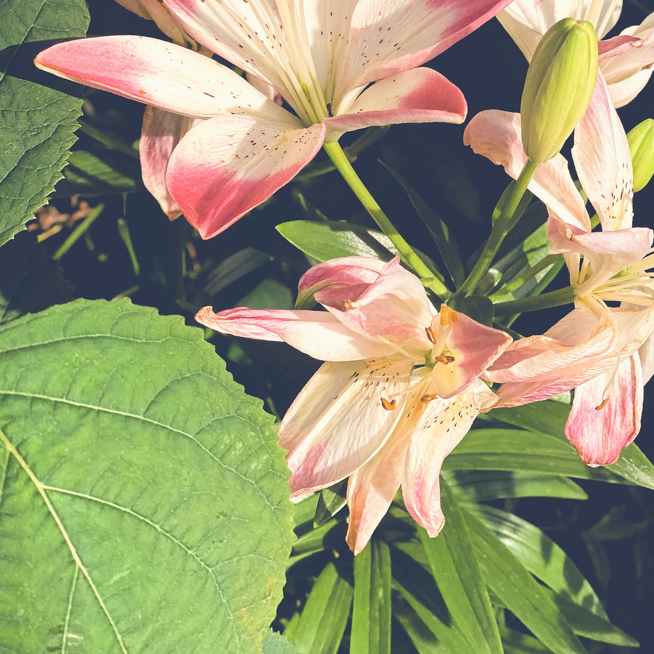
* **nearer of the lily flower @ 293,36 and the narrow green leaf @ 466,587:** the lily flower
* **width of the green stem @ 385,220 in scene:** 0.4 cm
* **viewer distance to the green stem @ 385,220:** 37.2 cm
